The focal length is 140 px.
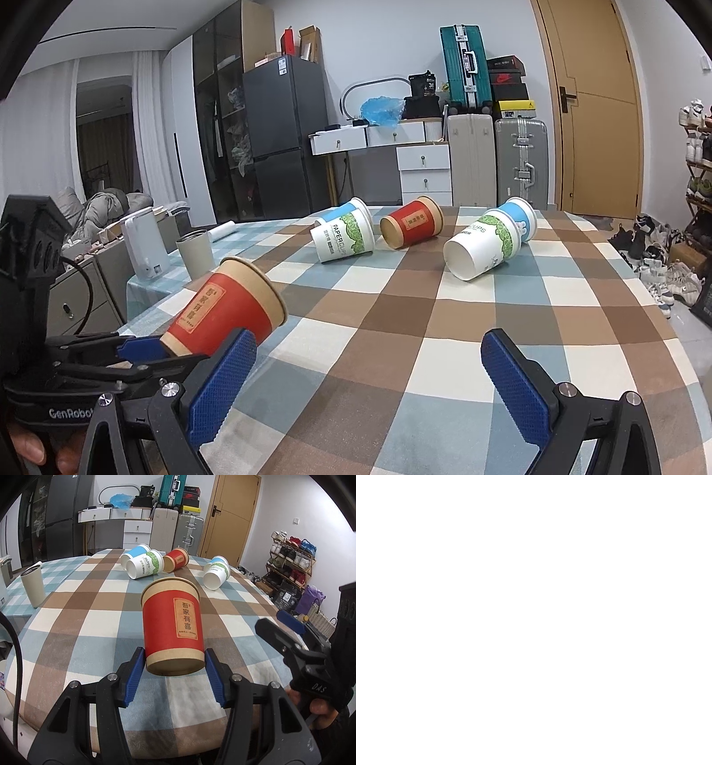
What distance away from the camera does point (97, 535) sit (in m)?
1.872

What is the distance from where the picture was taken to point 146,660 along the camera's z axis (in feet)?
0.394

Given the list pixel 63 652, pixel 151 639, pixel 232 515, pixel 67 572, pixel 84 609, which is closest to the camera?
pixel 151 639

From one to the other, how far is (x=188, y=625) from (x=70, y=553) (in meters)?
2.482

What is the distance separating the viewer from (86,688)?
0.223 feet

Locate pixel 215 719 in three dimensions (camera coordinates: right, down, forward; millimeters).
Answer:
(50, 130, 131)

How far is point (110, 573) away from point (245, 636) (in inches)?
16.33

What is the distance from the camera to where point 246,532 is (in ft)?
7.474

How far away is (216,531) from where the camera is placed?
2.202 m

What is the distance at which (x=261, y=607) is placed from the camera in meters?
0.385

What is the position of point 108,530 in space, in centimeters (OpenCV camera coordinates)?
(-118.0, -149.3, 184.8)

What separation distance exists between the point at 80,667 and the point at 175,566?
1.252 feet

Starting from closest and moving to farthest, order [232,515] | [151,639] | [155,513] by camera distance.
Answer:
[151,639], [155,513], [232,515]

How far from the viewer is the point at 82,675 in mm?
142

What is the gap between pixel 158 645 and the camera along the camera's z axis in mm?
116

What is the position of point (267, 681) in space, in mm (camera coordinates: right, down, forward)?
(160, 113, 177)

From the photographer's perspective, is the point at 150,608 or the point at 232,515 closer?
the point at 150,608

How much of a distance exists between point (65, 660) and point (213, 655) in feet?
0.669

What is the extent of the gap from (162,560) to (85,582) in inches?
9.38

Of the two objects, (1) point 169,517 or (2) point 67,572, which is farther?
(1) point 169,517

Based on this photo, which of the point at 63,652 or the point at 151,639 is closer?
the point at 151,639

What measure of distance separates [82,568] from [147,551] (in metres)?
0.256

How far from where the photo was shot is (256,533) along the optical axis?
216.5 cm
